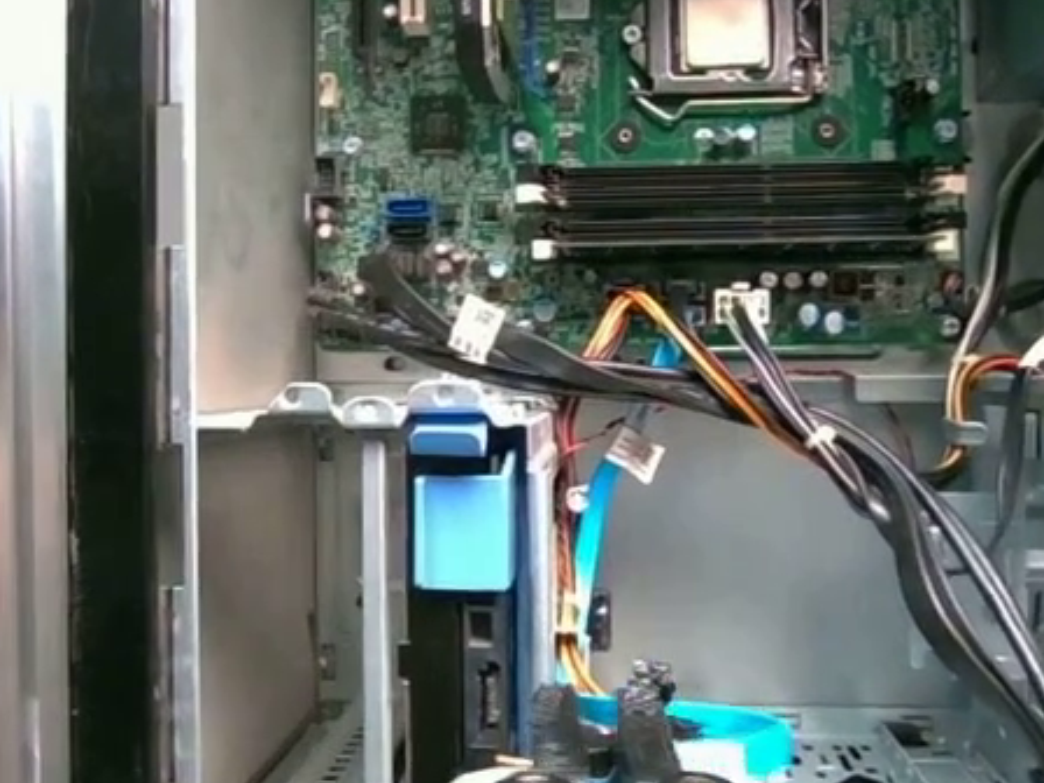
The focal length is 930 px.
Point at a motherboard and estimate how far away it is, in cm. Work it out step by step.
Position in the image: (644, 31)
Endpoints: (320, 74), (961, 74)
Apparent size = 961 − 320 = 641 px
Actual size ≈ 24.1 cm
Distance = focal length × actual size ÷ apparent size = 930 × 24.1 ÷ 641 = 35.0 cm
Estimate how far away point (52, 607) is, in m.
0.384
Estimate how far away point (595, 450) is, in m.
0.311
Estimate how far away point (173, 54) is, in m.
0.207
